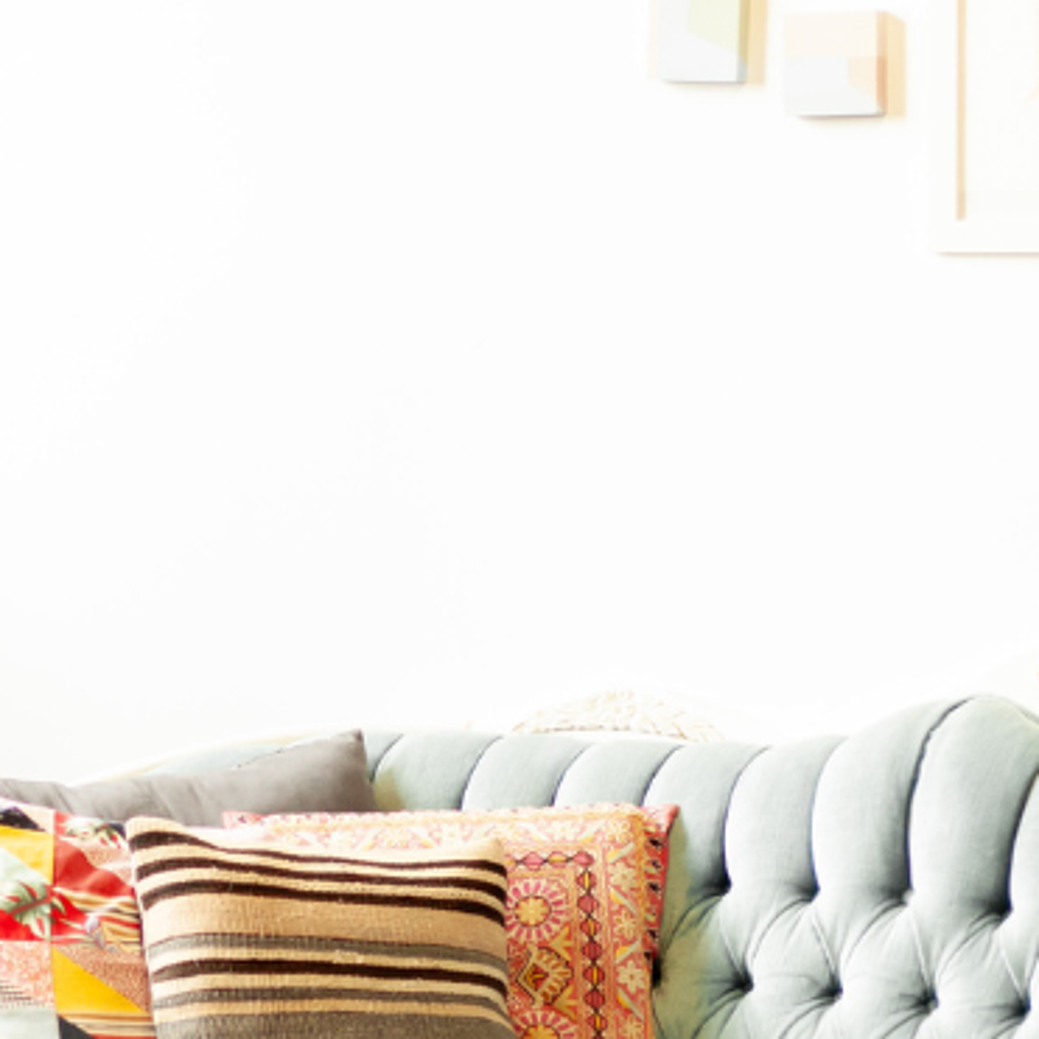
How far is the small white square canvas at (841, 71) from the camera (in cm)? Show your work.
Edges: (834, 11), (834, 117)
True size ~ 11.9 cm
Size in the image = 117 - 11 = 106 px
Focal length ~ 3540 px
Distance from the camera = focal length * true size / size in the image = 3540 * 11.9 / 106 = 397.4 cm
